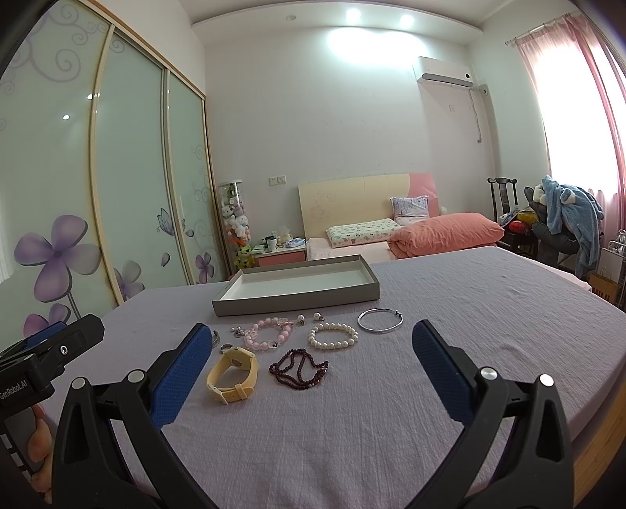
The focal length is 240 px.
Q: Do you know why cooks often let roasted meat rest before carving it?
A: Resting helps the meat hold on to its juices when it is cut.
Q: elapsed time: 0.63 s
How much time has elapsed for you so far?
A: 0.63 s
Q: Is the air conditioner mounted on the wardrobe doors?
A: No, it is mounted high on the wall.
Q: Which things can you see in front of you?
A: I can see a shallow tray, several bracelets, a watch, a bed with pillows, a wardrobe with sliding doors, an air conditioner and a curtained window.
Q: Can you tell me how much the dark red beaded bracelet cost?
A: I can't tell its price from here.
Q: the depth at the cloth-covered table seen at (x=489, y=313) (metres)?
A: It's roughly 0.298m from the lens.
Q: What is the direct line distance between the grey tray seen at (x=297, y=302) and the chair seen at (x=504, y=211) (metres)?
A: That's roughly 2.698m.
